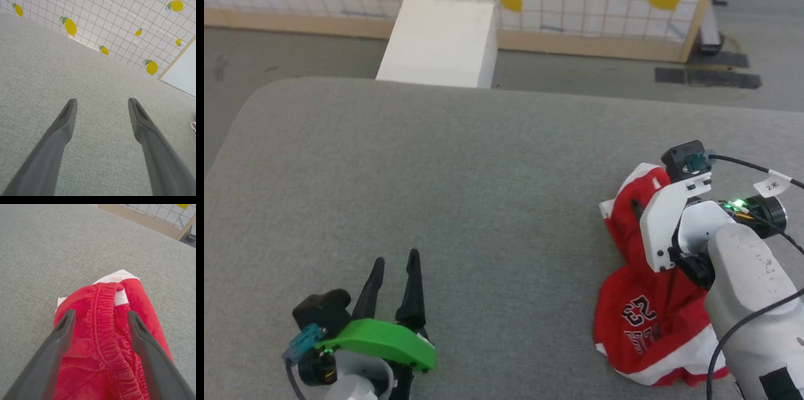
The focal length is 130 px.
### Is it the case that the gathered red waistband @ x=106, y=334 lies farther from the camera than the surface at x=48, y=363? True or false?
true

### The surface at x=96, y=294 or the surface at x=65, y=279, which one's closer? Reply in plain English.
That would be the surface at x=96, y=294.

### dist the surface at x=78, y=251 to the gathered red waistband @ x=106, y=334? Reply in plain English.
Estimated: 136 mm.

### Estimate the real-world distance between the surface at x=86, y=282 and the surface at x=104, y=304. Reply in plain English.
Approximately 74 mm.

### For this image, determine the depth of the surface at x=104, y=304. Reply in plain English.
I'd say 108 mm.

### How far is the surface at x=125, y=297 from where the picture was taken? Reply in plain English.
The surface at x=125, y=297 sits about 131 mm away.

